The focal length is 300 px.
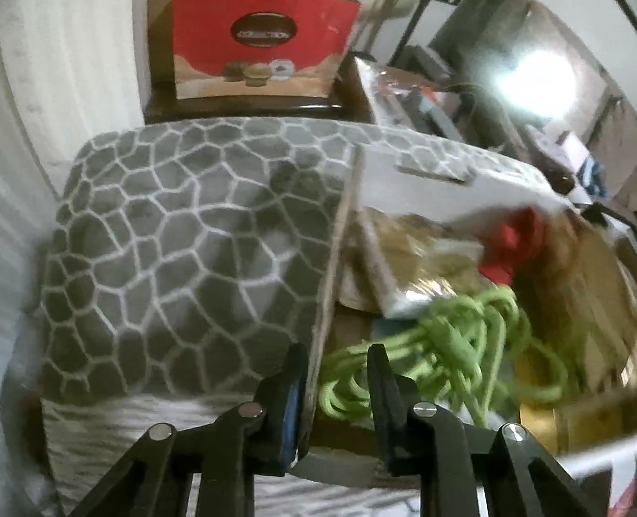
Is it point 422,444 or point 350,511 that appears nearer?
point 422,444

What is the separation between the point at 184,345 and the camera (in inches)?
6.29

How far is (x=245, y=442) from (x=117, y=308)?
0.478ft

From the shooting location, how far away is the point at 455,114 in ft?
2.155

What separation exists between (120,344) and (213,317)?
0.065 meters

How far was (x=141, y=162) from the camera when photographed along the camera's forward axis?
0.203 meters

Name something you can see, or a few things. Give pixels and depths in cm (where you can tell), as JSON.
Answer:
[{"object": "bright lamp", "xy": [538, 73]}, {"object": "grey pebble-patterned blanket", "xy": [168, 237], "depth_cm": 18.5}, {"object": "coiled green cord", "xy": [455, 349]}]

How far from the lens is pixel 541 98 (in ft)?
1.490

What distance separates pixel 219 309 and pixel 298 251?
0.065 meters

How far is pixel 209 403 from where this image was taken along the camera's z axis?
0.148 m

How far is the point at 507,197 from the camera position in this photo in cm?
18.7

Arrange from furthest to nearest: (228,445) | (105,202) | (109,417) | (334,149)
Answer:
(334,149), (105,202), (109,417), (228,445)

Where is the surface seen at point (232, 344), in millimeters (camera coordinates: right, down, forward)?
(-52, 51, 167)

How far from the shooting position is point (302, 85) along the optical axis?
524mm

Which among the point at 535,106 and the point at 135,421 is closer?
the point at 135,421

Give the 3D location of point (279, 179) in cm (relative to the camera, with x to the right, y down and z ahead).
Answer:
(-3.0, -6.1, 22.3)

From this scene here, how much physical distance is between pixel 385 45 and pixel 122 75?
0.877 m

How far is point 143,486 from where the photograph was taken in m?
0.044
